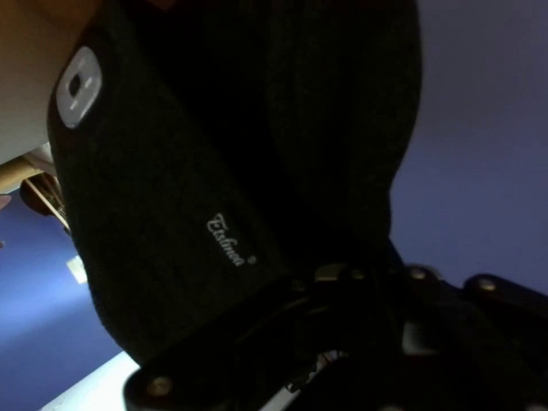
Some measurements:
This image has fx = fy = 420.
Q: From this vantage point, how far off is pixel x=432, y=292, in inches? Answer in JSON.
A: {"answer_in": 4.5}
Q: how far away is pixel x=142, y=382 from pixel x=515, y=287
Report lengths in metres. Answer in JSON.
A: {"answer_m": 0.100}
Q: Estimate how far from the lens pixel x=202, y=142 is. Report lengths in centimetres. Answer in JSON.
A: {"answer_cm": 16.9}
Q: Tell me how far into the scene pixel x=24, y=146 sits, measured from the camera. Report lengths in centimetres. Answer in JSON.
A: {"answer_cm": 46.0}
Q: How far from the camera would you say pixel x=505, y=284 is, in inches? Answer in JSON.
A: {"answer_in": 4.6}
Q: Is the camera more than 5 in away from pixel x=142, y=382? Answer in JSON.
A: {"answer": false}
